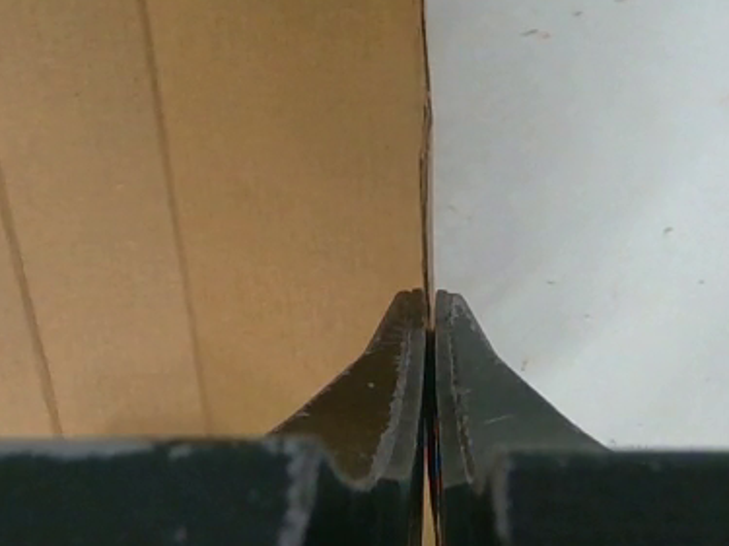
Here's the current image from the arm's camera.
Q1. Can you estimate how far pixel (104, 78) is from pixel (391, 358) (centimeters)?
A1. roughly 14.2 cm

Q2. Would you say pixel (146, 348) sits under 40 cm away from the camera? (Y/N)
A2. Y

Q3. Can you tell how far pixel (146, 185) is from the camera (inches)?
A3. roughly 8.7 in

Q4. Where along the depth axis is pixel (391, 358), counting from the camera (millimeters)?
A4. roughly 106 mm

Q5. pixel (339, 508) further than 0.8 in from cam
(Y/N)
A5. Y

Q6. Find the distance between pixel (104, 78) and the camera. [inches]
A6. roughly 8.2 in

